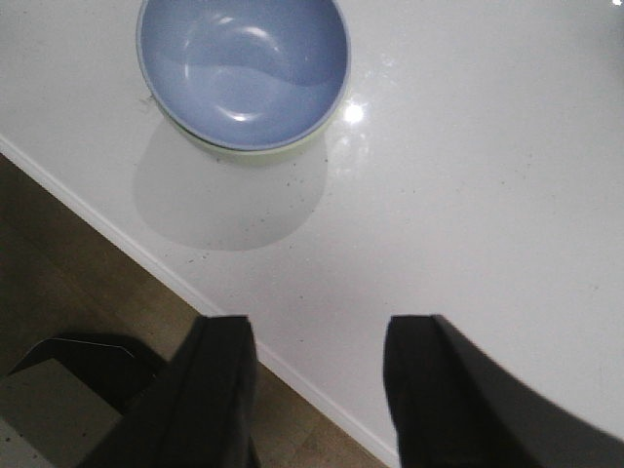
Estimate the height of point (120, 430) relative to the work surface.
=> 0.244m.
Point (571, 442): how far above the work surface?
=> 0.257m.
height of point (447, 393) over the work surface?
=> 0.239m.
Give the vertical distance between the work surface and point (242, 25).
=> 0.032m.
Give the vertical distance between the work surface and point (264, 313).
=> 0.000m.
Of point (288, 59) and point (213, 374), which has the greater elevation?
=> Point (213, 374).
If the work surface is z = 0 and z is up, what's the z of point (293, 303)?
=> 0.000m.
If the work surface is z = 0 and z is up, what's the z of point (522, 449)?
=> 0.258m.
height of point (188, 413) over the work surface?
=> 0.242m.
